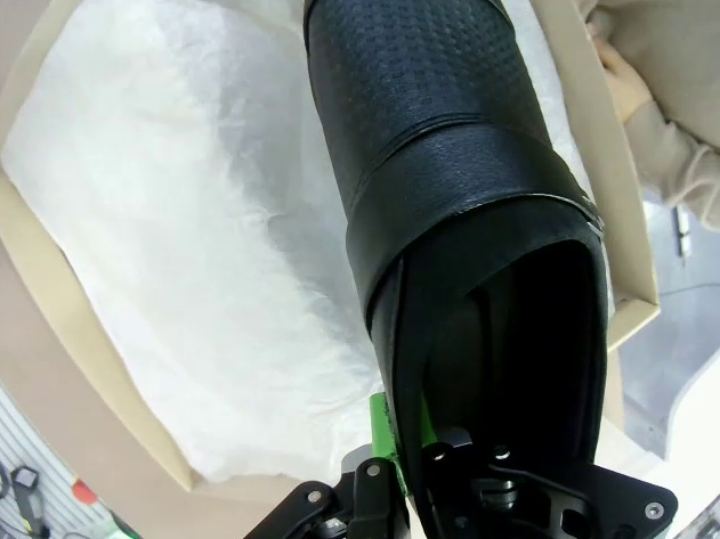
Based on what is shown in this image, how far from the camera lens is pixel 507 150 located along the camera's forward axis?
9.3cm

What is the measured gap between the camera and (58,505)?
0.497 metres

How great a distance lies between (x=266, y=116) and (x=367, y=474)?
5.95 inches

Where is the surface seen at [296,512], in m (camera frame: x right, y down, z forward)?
(-0.016, 0.061, 0.091)

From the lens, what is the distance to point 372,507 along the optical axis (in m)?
0.088

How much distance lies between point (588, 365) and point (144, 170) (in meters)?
0.225

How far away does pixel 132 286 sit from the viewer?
0.262 m

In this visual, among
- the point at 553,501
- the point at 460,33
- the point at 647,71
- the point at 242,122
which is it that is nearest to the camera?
the point at 553,501

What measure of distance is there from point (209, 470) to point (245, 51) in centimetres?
31.0

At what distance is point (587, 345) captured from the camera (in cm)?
10.4

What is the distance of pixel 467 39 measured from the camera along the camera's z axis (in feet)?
0.348

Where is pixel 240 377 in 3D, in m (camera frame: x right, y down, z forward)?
(-0.077, 0.069, 0.253)

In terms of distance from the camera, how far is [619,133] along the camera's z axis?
208 millimetres

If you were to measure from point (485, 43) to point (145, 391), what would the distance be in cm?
33.5

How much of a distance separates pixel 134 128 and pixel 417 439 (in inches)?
8.02

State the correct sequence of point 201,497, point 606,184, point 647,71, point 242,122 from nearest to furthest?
point 242,122 → point 606,184 → point 647,71 → point 201,497

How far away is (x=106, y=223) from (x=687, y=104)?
0.487 meters

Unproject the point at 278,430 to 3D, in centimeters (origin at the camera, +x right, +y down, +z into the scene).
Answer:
(-5.4, 10.8, 26.1)

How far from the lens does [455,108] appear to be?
10.0 cm

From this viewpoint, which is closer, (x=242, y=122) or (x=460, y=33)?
(x=460, y=33)

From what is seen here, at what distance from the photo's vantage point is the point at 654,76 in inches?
11.61

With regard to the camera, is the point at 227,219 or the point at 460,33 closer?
the point at 460,33

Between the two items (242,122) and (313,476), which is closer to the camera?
(242,122)
